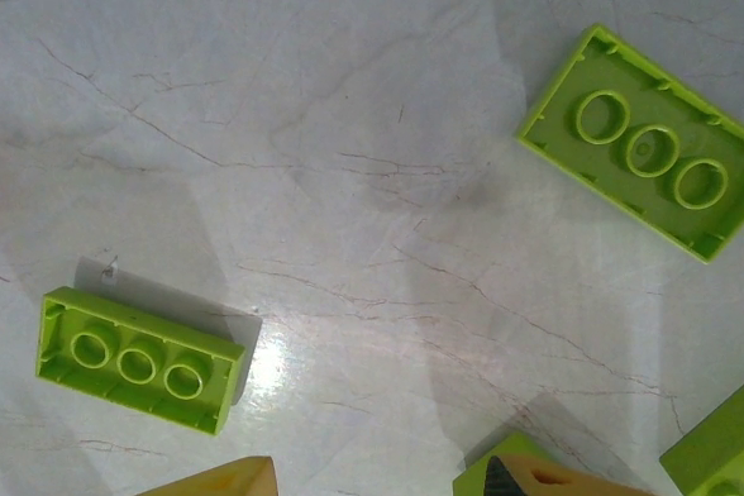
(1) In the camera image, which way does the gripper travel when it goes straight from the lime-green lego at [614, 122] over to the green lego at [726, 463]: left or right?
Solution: right
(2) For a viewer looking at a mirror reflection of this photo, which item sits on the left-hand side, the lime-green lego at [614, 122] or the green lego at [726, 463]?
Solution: the green lego
